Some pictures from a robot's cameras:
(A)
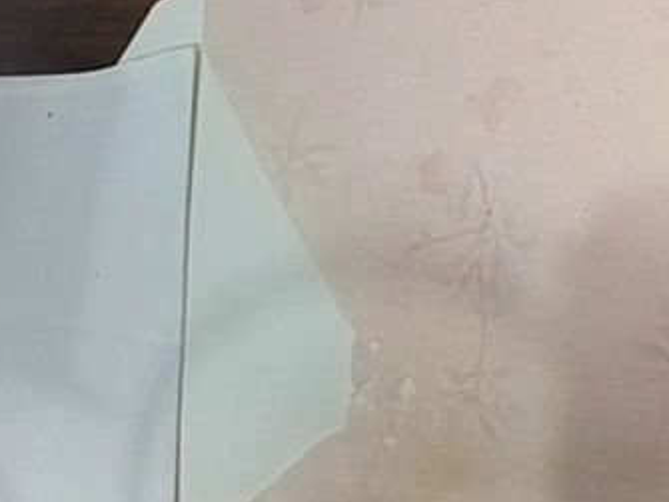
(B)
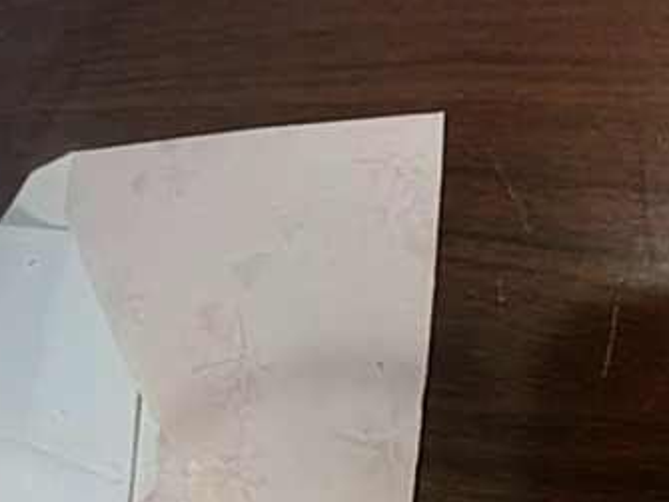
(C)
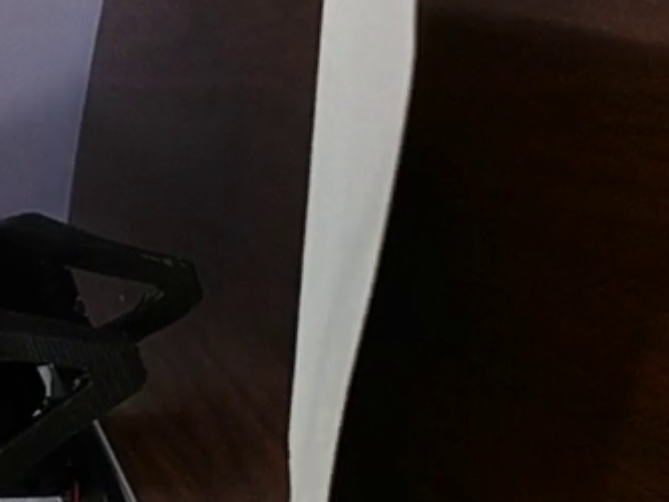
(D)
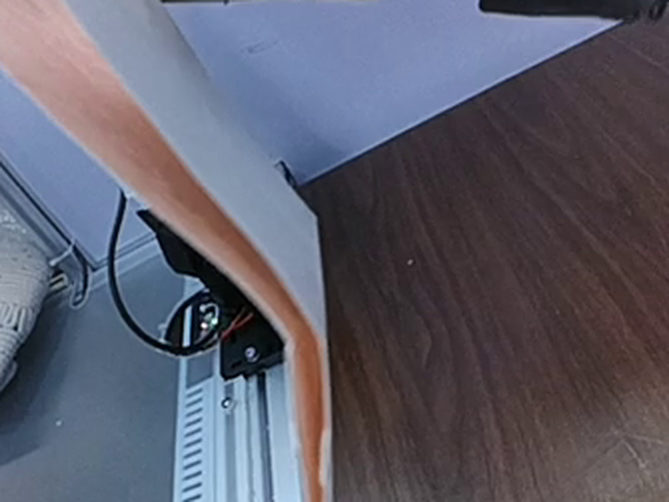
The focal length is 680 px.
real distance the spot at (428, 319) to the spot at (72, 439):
36 cm
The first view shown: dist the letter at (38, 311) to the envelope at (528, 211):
12 cm
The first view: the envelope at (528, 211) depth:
10 cm
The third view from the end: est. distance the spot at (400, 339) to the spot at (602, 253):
4 cm
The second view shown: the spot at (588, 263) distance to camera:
12 cm
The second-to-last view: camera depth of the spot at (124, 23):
46 cm
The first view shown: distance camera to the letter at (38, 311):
16 cm
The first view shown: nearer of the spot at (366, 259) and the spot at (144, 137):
The spot at (366, 259)
